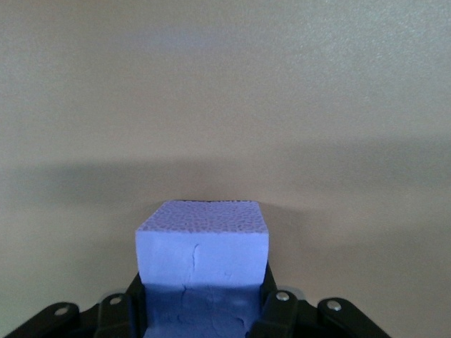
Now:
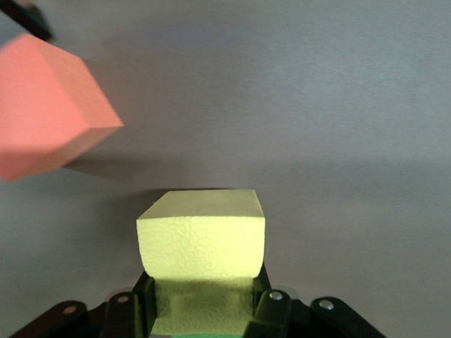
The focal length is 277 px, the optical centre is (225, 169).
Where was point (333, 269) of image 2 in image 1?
[358, 95]
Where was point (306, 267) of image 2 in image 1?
[316, 95]
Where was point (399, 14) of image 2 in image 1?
out of view
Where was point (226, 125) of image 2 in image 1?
out of view
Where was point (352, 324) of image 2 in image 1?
on the gripper
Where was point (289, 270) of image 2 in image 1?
[291, 101]
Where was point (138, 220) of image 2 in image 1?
moved
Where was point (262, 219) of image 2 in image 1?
moved
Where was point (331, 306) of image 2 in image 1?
on the gripper
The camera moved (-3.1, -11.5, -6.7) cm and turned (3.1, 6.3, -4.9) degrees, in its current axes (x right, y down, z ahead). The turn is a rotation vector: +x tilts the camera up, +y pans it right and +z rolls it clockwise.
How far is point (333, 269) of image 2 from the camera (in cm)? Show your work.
Match in image 1: (358, 95)
Lens distortion: small
With the camera's turn undone = (358, 95) rotated by (-3.1, -6.3, 4.9) degrees = (326, 123)
Parallax in y = 123 − 269 = -146 px
Pixels from centre = 123 − 169 = -46 px
Depth = (focal length × move down − pixels from centre × move ahead) / parallax = (277 × (-11.5) − (-46) × (-6.7)) / (-146) = (-3185.5 − 308.2) / (-146) = -3493.7 / (-146) = 23.9 cm
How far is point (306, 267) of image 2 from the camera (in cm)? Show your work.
Match in image 1: (316, 95)
Lens distortion: small
With the camera's turn undone = (316, 95) rotated by (-3.1, -6.3, 4.9) degrees = (288, 119)
Parallax in y = 119 − 267 = -148 px
Pixels from centre = 119 − 169 = -50 px
Depth = (focal length × move down − pixels from centre × move ahead) / parallax = (277 × (-11.5) − (-50) × (-6.7)) / (-148) = (-3185.5 − 335) / (-148) = -3520.5 / (-148) = 23.8 cm
